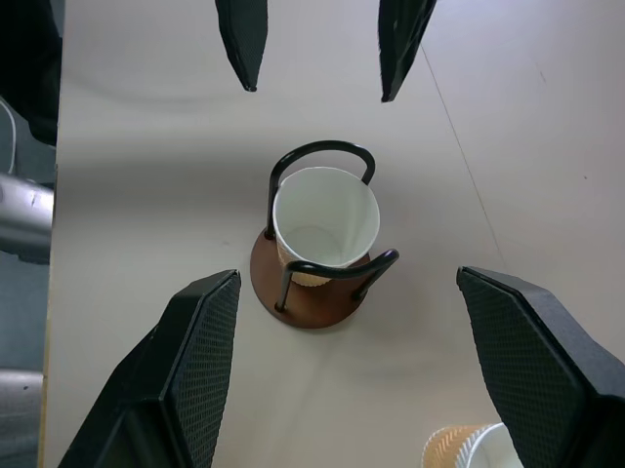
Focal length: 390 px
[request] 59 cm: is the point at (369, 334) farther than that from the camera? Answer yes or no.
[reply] no
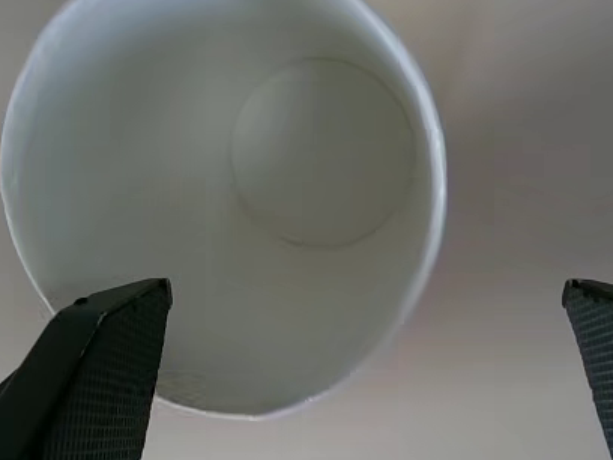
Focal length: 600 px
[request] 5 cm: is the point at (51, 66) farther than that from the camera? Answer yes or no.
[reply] yes
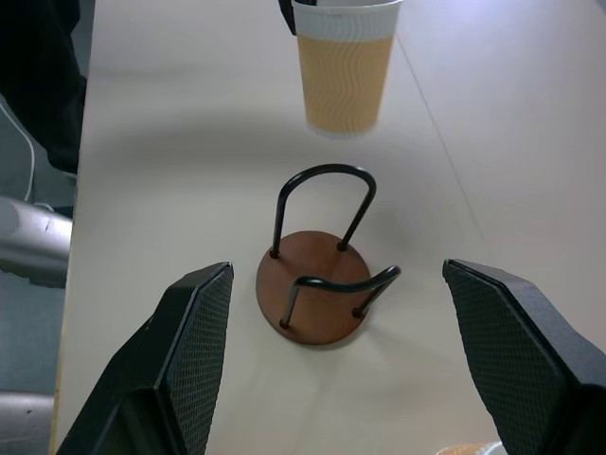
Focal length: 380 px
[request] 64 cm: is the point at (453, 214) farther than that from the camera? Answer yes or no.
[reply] no
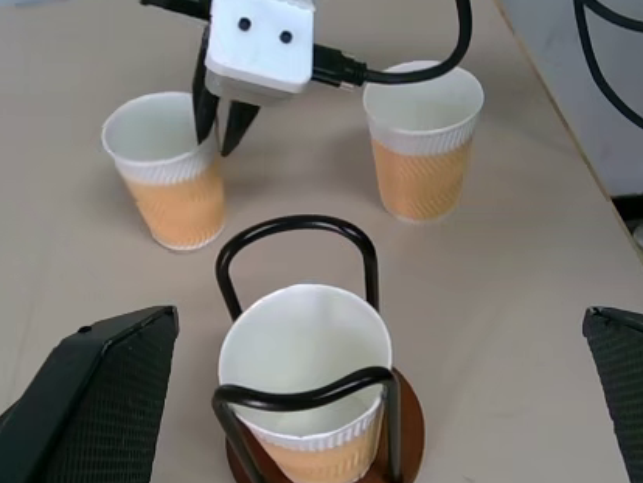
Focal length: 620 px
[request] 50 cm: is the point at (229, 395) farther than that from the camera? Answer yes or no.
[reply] no
